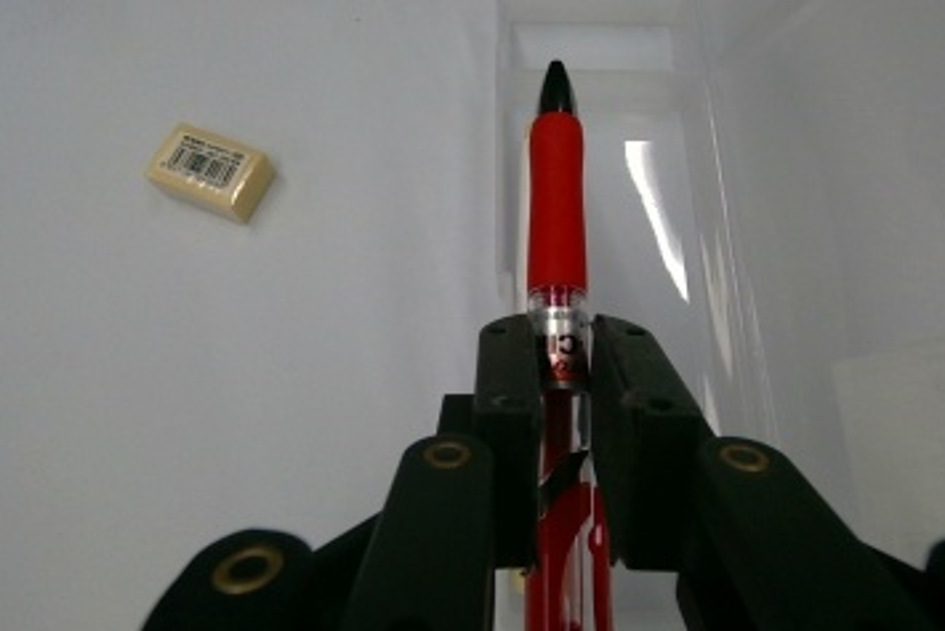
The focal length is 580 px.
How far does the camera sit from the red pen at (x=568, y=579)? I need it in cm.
8.3
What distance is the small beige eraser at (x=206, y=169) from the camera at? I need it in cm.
18.7
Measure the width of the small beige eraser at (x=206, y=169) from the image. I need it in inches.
1.0
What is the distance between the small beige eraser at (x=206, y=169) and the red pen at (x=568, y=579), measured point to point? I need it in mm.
171
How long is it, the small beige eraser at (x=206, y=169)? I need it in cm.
3.6
